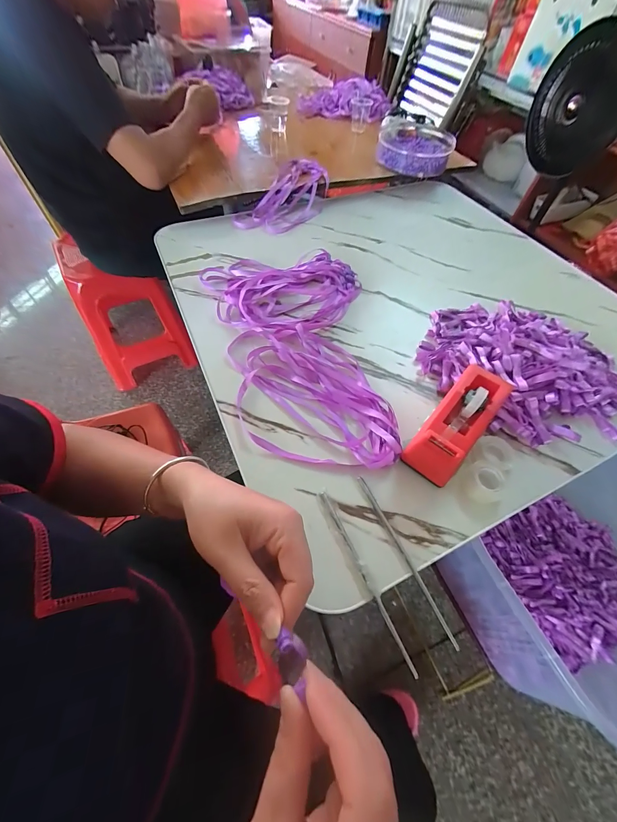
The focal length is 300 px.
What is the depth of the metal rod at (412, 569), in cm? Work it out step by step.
Endpoints: (358, 478), (458, 646)
True span ≈ 21.3 cm
Apparent span = √((458 - 358)² + (646 - 478)²) = 196 px
Depth = focal length · true span / apparent span = 300 · 21.3 / 196 = 32.6 cm
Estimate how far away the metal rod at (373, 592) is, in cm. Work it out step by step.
Endpoints: (322, 493), (418, 679)
True span ≈ 21.7 cm
Apparent span = √((418 - 322)² + (679 - 493)²) = 209 px
Depth = focal length · true span / apparent span = 300 · 21.7 / 209 = 31.1 cm
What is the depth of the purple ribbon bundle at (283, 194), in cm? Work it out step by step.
Endpoints: (241, 228), (312, 159)
True span ≈ 23.5 cm
Apparent span = √((312 - 241)² + (228 - 159)²) = 99 px
Depth = focal length · true span / apparent span = 300 · 23.5 / 99 = 71.2 cm
